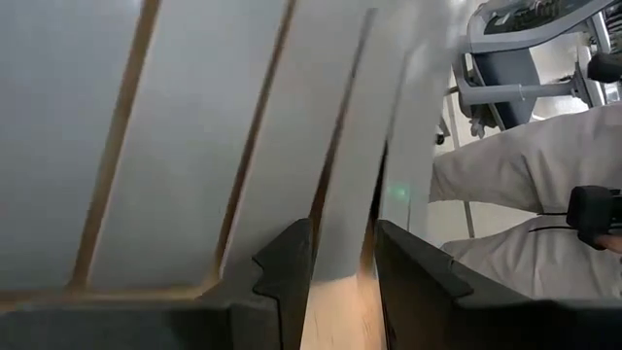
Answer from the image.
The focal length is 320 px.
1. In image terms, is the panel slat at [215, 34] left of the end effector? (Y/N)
Y.
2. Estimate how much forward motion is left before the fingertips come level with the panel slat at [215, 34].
8 millimeters.
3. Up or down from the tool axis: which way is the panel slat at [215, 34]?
Up.
